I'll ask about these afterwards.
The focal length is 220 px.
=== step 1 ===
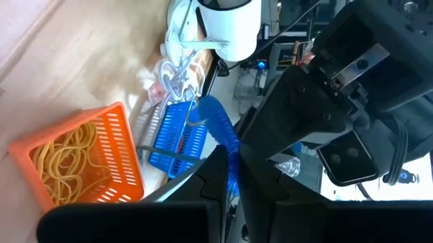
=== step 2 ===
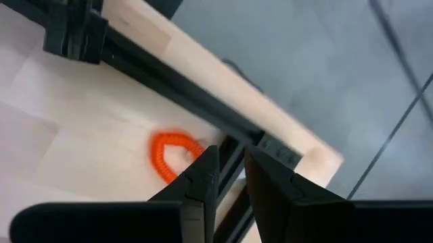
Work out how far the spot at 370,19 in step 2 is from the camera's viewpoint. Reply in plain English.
The spot at 370,19 in step 2 lies at roughly 147.4 centimetres from the camera.

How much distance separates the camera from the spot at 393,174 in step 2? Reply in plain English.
The z-distance from the camera to the spot at 393,174 in step 2 is 235.0 centimetres.

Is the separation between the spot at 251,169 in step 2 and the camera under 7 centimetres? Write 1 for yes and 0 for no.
0

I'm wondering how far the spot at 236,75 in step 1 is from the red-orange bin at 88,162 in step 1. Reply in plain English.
Measured in 3D, the distance from the red-orange bin at 88,162 in step 1 to the spot at 236,75 in step 1 is 317.3 centimetres.

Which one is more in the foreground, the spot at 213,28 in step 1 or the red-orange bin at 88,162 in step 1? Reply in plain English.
The spot at 213,28 in step 1 and the red-orange bin at 88,162 in step 1 differ in depth, and the closer of them is the red-orange bin at 88,162 in step 1.

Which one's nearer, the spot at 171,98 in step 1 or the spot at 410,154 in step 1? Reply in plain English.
Comparing the spot at 171,98 in step 1 with the spot at 410,154 in step 1, the nearer to the camera is the spot at 410,154 in step 1.

